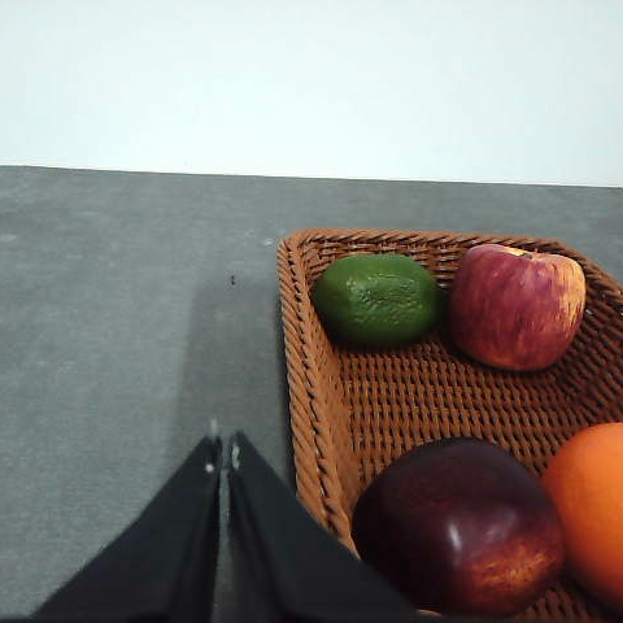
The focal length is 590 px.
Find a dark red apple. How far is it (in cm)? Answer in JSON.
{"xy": [460, 526], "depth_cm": 19.0}
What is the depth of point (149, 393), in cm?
34.8
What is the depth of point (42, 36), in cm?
66.5
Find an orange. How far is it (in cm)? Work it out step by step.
Pixel: (596, 508)
Edge pixels: (585, 430), (585, 586)
Size in pixels = 586 - 430 = 156 px
Real size: about 5.9 cm
Distance from the camera = focal length * real size / size in pixels = 590 * 5.9 / 156 = 22.3 cm
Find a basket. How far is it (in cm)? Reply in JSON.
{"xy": [317, 377], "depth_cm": 25.9}
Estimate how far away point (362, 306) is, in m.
0.345
